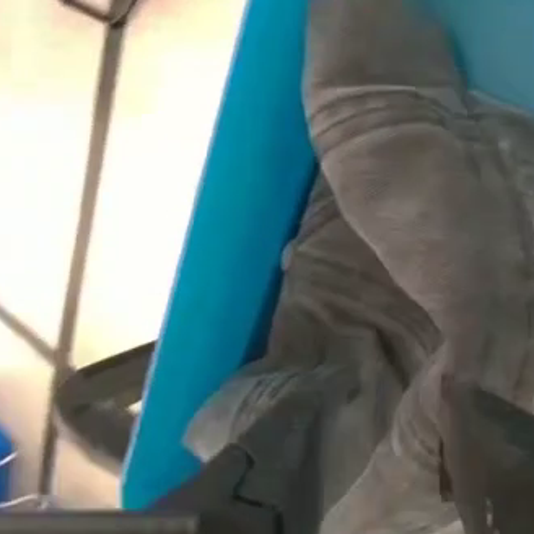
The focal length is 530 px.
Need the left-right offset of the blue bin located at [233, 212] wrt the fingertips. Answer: Left by 0.038 metres.
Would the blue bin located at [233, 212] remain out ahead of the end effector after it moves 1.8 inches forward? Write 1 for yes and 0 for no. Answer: 1
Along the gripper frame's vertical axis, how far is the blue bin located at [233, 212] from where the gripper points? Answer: Up by 0.026 metres.
